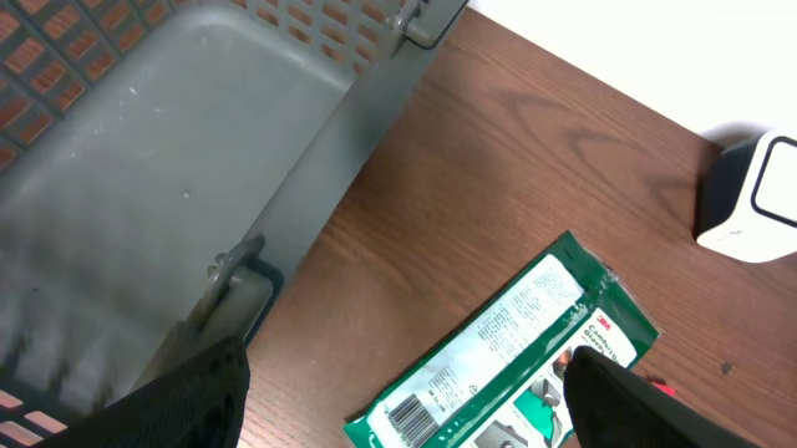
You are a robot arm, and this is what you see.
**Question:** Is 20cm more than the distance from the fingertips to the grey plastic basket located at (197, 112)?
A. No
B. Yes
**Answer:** A

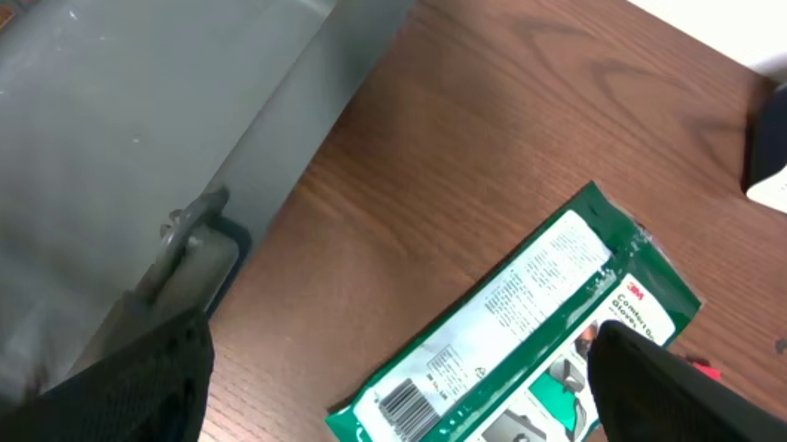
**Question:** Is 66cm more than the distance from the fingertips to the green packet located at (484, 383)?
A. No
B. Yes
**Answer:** B

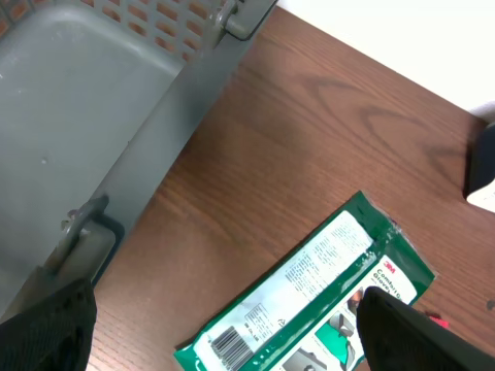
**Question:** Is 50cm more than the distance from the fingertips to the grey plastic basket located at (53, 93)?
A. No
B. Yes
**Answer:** B

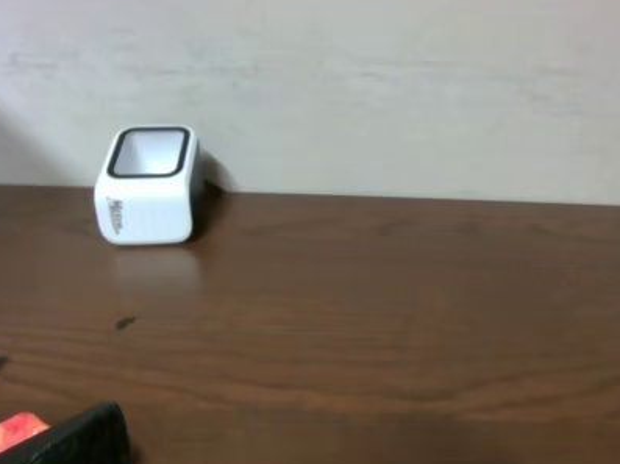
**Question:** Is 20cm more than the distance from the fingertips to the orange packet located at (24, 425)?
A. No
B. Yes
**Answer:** A

